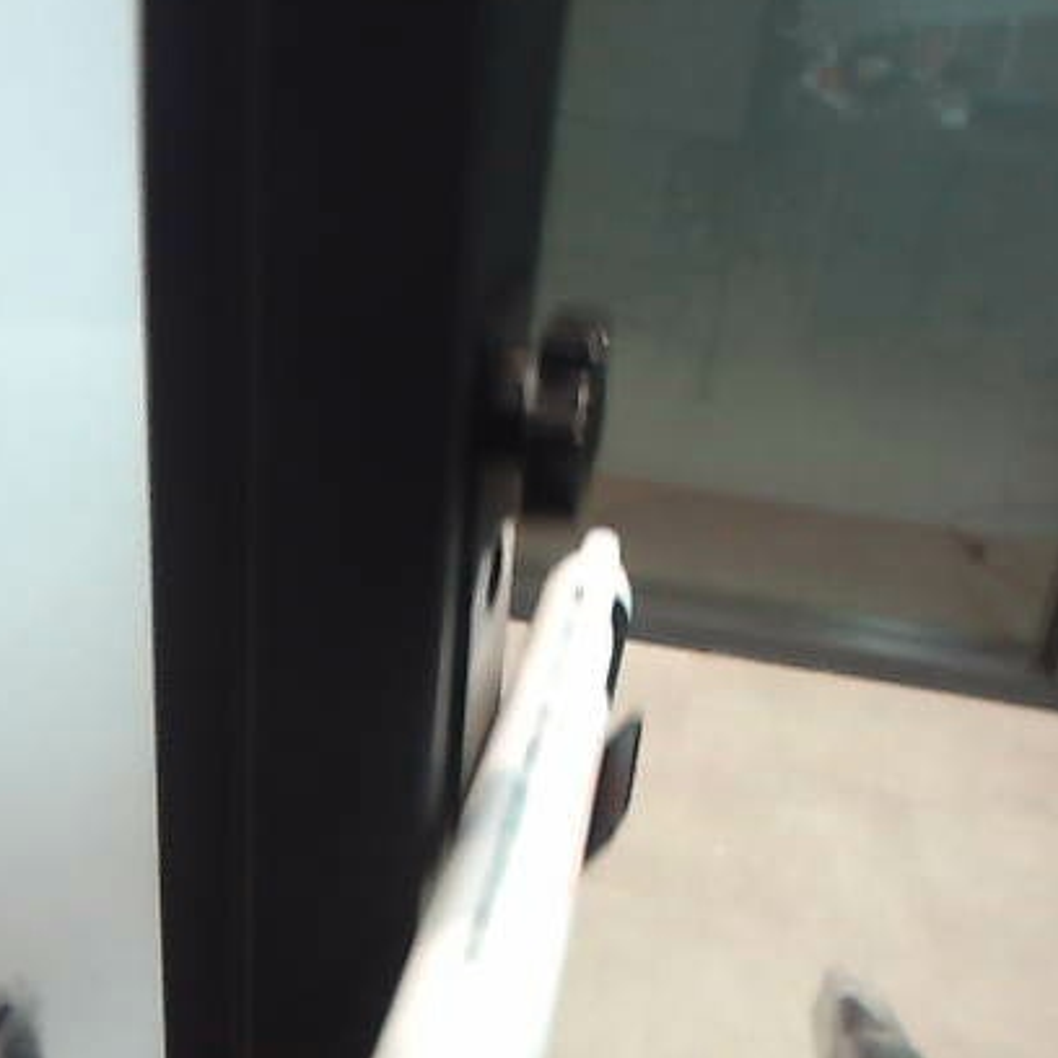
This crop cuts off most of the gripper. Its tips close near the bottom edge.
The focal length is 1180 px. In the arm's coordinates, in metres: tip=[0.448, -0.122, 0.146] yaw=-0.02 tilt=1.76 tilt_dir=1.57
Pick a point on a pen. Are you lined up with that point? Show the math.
Pen: pixel (514, 880)
Where the gripper would land, going straight down: (426, 1056)
Gap right in the image ≈ 0.006 m
Gap up in the image ≈ 0.023 m
Image right, in the arm's axes = (cos(yaw), sin(yaw)) = (cos(-0.02), sin(-0.02)) = (1.000, -0.020)
Image up, in the arm's axes = (-sin(yaw), cos(yaw)) = (0.020, 1.000)
Move = gap right × image right + gap up × image up = 0.006 × (1.000, -0.020) + 0.023 × (0.020, 1.000) = (0.006, 0.023) m
Target = tip + move = (0.448, -0.122) + (0.006, 0.023) = (0.454, -0.099) m
Distance to move = √(0.006² + 0.023²) = 0.024 m
Lined up (within 0.02 m)? 0.024 ≥ 0.02, so no
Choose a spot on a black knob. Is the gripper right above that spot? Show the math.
Black knob: pixel (553, 411)
Where the gripper would land, going straight down: (426, 1056)
Gap right in the image ≈ 0.003 m
Gap up in the image ≈ 0.036 m
Image right, in the arm's axes = (cos(yaw), sin(yaw)) = (cos(-0.02), sin(-0.02)) = (1.000, -0.020)
Image up, in the arm's axes = (-sin(yaw), cos(yaw)) = (0.020, 1.000)
Move = gap right × image right + gap up × image up = 0.003 × (1.000, -0.020) + 0.036 × (0.020, 1.000) = (0.004, 0.036) m
Target = tip + move = (0.448, -0.122) + (0.004, 0.036) = (0.452, -0.086) m
Distance to move = √(0.004² + 0.036²) = 0.036 m
Lined up (within 0.02 m)? 0.036 ≥ 0.02, so no
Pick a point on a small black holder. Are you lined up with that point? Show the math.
Small black holder: pixel (610, 779)
Where the gripper would land, going straight down: (426, 1056)
Gap right in the image ≈ 0.017 m
Gap up in the image ≈ 0.053 m
Image right, in the arm's axes = (cos(yaw), sin(yaw)) = (cos(-0.02), sin(-0.02)) = (1.000, -0.020)
Image up, in the arm's axes = (-sin(yaw), cos(yaw)) = (0.020, 1.000)
Move = gap right × image right + gap up × image up = 0.017 × (1.000, -0.020) + 0.053 × (0.020, 1.000) = (0.018, 0.053) m
Target = tip + move = (0.448, -0.122) + (0.018, 0.053) = (0.466, -0.069) m
Distance to move = √(0.018² + 0.053²) = 0.056 m
Lined up (within 0.02 m)? 0.056 ≥ 0.02, so no
